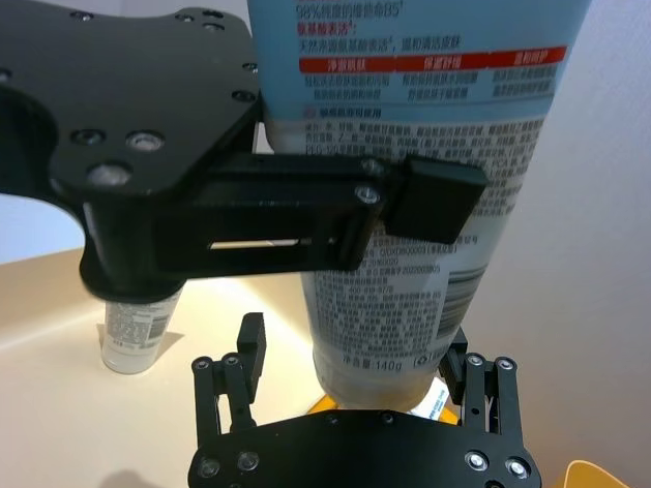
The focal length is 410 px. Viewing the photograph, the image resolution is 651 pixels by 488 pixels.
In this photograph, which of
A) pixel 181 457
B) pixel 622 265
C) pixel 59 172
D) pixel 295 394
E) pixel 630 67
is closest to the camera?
pixel 59 172

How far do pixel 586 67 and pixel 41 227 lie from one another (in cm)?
58.8

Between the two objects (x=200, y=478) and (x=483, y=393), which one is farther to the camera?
(x=483, y=393)

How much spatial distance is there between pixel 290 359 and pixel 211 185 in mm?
414

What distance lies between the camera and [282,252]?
7.4 centimetres

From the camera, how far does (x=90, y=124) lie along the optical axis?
0.071 meters

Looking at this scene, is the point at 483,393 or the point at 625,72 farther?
the point at 625,72

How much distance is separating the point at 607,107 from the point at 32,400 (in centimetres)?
49.4

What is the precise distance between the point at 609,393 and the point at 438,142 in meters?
0.356

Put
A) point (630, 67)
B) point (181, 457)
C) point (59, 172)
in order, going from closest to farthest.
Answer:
point (59, 172) < point (630, 67) < point (181, 457)

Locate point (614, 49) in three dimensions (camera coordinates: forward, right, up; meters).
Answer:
(0.283, 0.203, 0.137)

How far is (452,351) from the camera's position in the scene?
0.135m

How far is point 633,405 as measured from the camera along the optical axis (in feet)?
1.045

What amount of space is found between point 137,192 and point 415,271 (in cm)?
6.2

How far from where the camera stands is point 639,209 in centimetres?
29.3

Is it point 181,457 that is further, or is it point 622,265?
point 181,457

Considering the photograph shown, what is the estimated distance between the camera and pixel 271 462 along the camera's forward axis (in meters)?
0.092

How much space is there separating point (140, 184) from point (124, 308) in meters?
0.309

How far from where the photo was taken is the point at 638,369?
1.025ft

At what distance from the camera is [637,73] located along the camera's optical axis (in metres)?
0.279

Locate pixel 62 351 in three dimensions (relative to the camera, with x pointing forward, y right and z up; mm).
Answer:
(367, -239, -98)

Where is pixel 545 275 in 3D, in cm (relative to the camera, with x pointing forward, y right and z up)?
(33.7, 18.4, -2.6)

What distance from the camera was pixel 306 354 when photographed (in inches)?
18.79
